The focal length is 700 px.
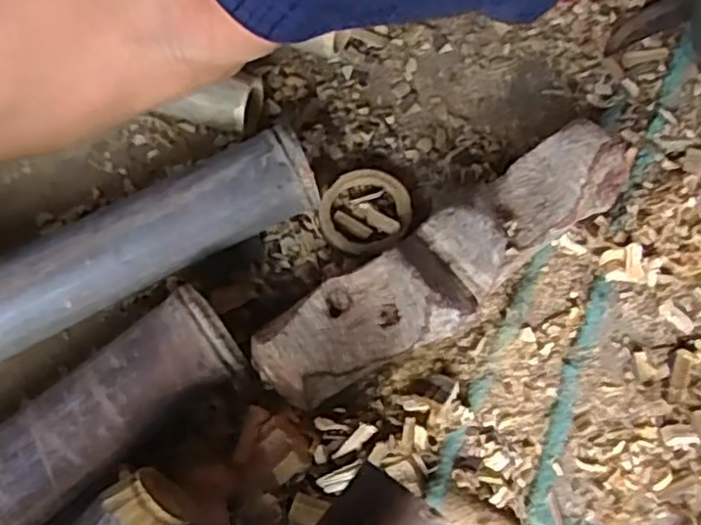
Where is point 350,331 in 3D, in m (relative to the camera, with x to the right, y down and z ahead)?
(0.000, 0.053, 0.534)

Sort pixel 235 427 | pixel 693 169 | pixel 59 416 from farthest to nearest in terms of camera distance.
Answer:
pixel 693 169 → pixel 235 427 → pixel 59 416

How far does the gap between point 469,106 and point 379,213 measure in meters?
0.14

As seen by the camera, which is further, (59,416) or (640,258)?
(640,258)

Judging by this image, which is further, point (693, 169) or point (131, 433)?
point (693, 169)

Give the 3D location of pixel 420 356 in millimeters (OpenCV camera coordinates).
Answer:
(57, 77, 574)

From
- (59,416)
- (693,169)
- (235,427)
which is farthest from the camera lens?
(693,169)

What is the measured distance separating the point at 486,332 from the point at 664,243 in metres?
0.17

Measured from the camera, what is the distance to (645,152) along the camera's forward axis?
0.61 metres

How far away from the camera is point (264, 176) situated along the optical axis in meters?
0.55

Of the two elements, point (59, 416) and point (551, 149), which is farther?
point (551, 149)

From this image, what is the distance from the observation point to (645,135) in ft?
2.04

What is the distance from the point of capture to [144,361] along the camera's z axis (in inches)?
19.73

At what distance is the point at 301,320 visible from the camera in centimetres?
52.7

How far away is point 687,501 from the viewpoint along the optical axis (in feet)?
1.71

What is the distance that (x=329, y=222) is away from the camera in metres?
0.59

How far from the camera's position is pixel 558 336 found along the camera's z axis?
0.57 metres

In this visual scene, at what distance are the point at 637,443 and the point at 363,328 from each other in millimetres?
230

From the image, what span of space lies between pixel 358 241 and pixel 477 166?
129 mm

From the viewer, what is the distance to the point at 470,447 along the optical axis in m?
0.55

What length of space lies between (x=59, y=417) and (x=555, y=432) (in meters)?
0.37

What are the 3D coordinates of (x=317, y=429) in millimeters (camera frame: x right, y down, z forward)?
(-26, 130, 546)

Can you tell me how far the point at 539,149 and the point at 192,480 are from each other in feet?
1.25
